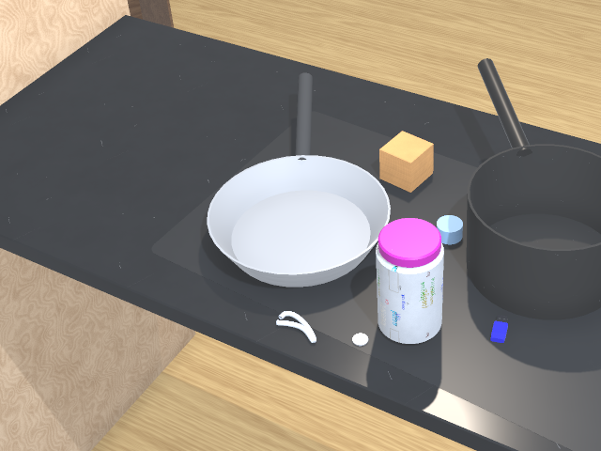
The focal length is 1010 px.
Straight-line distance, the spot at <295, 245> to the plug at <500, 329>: 0.30 m.
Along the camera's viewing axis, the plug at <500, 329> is 1.19 m out.
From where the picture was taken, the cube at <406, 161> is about 1.37 m away.
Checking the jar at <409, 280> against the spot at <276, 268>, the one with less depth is the jar at <409, 280>.
